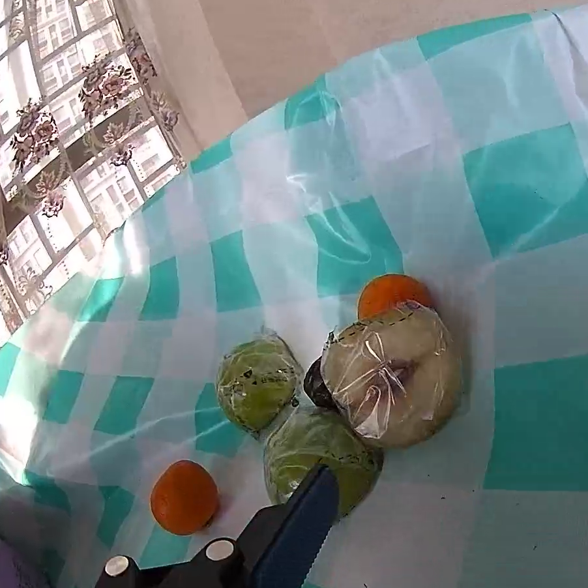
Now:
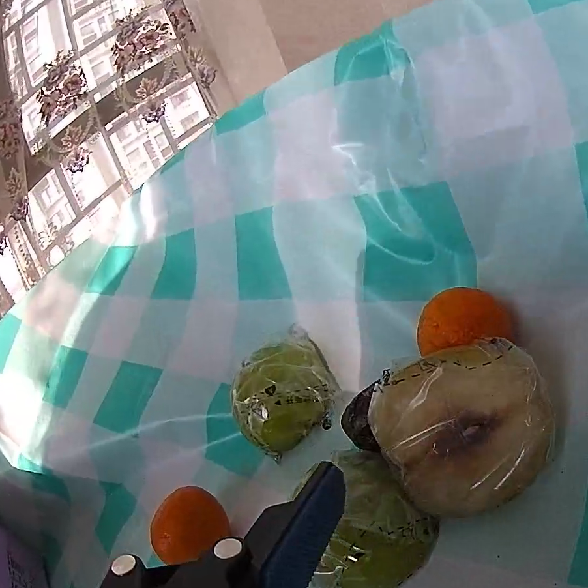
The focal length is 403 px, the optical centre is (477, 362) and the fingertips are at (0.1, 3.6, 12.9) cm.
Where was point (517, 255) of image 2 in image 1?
[430, 247]
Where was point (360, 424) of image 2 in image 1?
[317, 384]
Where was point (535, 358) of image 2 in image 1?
[441, 315]
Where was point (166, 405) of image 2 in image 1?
[159, 406]
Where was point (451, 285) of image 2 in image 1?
[382, 274]
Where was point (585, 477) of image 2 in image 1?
[491, 404]
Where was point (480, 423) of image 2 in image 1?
[403, 366]
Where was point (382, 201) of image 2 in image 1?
[327, 217]
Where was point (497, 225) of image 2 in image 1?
[413, 225]
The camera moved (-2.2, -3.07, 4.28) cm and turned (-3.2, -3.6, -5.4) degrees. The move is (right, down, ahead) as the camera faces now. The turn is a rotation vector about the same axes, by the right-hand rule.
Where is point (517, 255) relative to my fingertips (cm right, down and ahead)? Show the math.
In image 1: (430, 247)
Lens distortion: small
Without the rotation = (430, 247) rotated by (3.2, 3.6, 5.4) degrees = (467, 220)
Parallax in x = 467 - 517 = -50 px
Pixels from centre = 467 - 477 = -10 px
Depth = (focal length * move right - pixels from centre * move ahead) / parallax = (403 * (-2.2) - (-10) * 4.28) / (-50) = (-886.6 - (-42.8)) / (-50) = -843.8 / (-50) = 16.9 cm
Right of the camera = (x - centre x) * depth / focal length = (517 - 477) * 16.9 / 403 = 1.7 cm
Down from the camera = (y - centre y) * depth / focal length = (255 - 362) * 16.9 / 403 = -4.5 cm
From the fingertips = (right, down, depth) - fingertips = (1.7, -4.5, 16.9) - (0.1, 3.6, 12.9) = (1.6, -8.1, 4.0) cm
Between the fingers? no
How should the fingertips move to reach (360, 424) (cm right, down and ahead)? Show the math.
In image 1: (317, 384)
Lens distortion: small
Without the rotation = (317, 384) rotated by (3.2, 3.6, 5.4) degrees = (345, 348)
Parallax in y = 348 - 424 = -76 px
Pixels from centre = 348 - 362 = -14 px
Depth = (focal length * move down - pixels from centre * move ahead) / parallax = (403 * (-3.07) - (-14) * 4.28) / (-76) = (-1237.21 - (-59.92)) / (-76) = -1177.29 / (-76) = 15.5 cm
Right of the camera ≈ -4.7 cm
Down from the camera ≈ 2.5 cm
From the fingertips = (right, down, depth) - fingertips = (-4.7, 2.5, 15.5) - (0.1, 3.6, 12.9) = (-4.8, -1.1, 2.6) cm
Between the fingers? no
